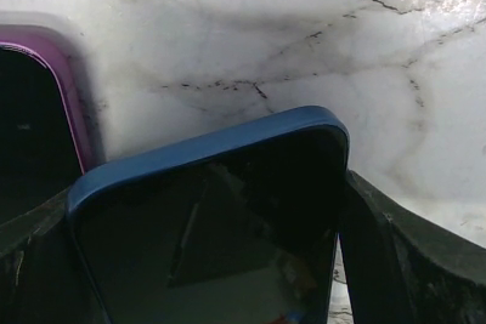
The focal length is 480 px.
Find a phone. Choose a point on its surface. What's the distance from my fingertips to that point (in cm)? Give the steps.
Where the fingertips would meet: at (224, 183), depth ≈ 14.9 cm
Phone: at (204, 236), depth ≈ 12.7 cm
Forward = object depth - fingertip depth = 12.7 - 14.9 = -2.2 cm
Right of the fingertips ≈ -0.4 cm
Down from the fingertips ≈ 1.1 cm
Distance = √(forward² + right² + down²) = √((-2.2)² + (-0.4)² + 1.1²) = 2.5 cm
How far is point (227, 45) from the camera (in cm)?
12.8
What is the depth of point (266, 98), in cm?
13.6
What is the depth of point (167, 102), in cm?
14.0
